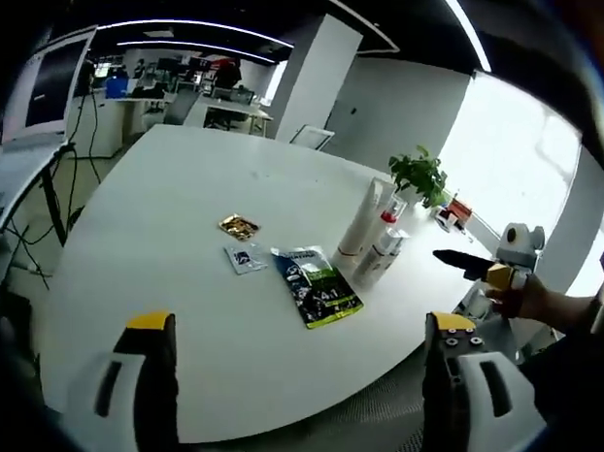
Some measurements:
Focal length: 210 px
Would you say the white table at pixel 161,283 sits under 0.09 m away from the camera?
No
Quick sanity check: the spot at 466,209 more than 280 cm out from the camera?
No
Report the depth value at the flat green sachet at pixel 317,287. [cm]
Approx. 33.3 cm
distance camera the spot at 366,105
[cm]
Approx. 289.0 cm
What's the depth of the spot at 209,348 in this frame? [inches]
Approx. 7.5 in
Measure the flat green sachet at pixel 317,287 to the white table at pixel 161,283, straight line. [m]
Approx. 0.245 m
